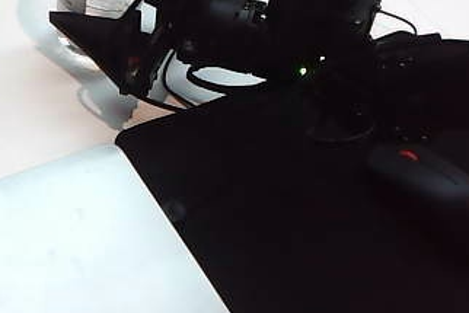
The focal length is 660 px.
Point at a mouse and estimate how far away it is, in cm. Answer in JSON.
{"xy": [446, 201], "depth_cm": 49.3}
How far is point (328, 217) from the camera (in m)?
0.490
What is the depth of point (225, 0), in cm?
49.2
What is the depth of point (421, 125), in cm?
43.6
